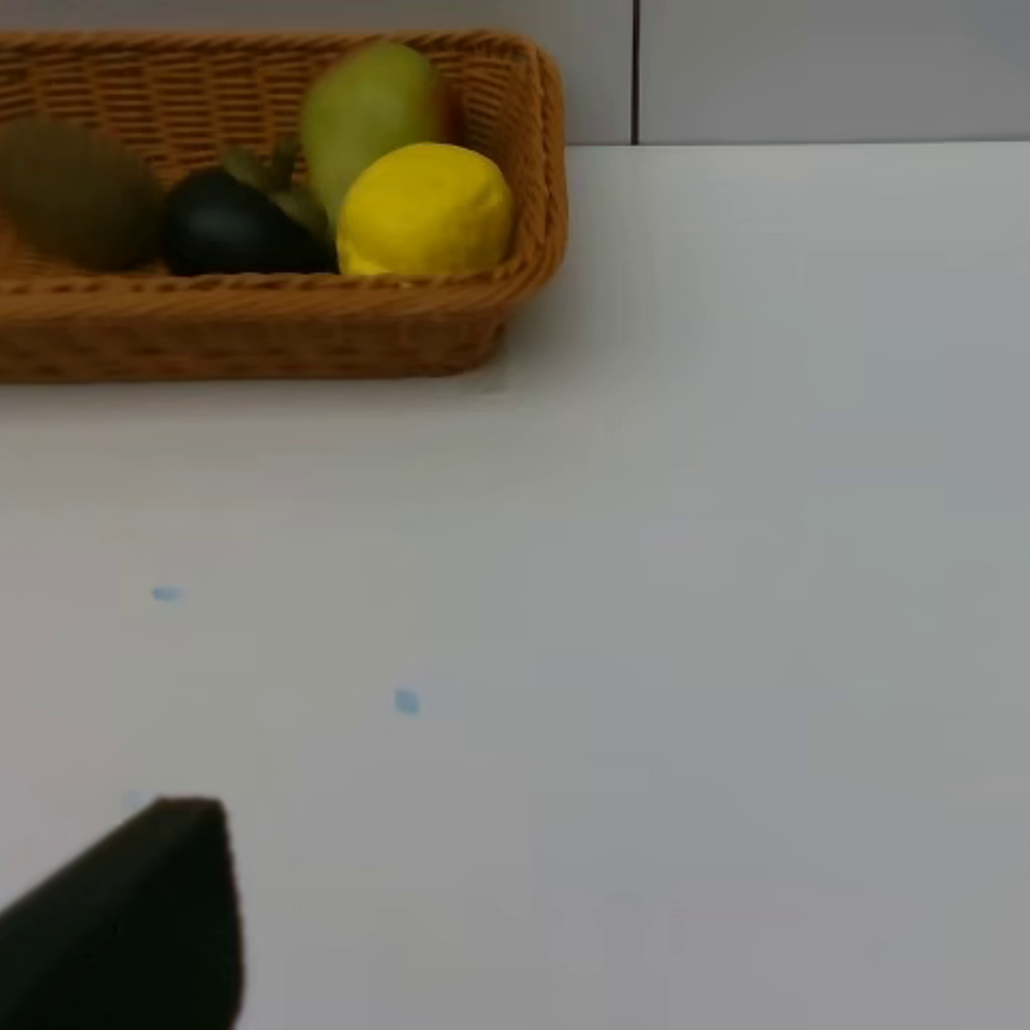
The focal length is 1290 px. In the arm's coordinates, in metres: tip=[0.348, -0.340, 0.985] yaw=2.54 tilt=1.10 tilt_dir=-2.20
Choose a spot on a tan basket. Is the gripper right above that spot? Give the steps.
Tan basket: pixel (262, 322)
Spot straight below the gripper: below the picture
Gap right in the picture ≈ -0.144 m
Gap up in the picture ≈ 0.318 m
Picture right, in the arm's axes = (cos(yaw), sin(yaw)) = (cos(2.54), sin(2.54)) = (-0.824, 0.566)
Picture up, in the arm's axes = (-sin(yaw), cos(yaw)) = (-0.566, -0.824)
Move = gap right × picture right + gap up × picture up = -0.144 × (-0.824, 0.566) + 0.318 × (-0.566, -0.824) = (-0.061, -0.344) m
Goal = tip + move = (0.348, -0.340) + (-0.061, -0.344) = (0.287, -0.684) m
Length of the move = √((-0.061)² + (-0.344)²) = 0.349 m
Lined up (within 0.02 m)? 0.349 ≥ 0.02, so no
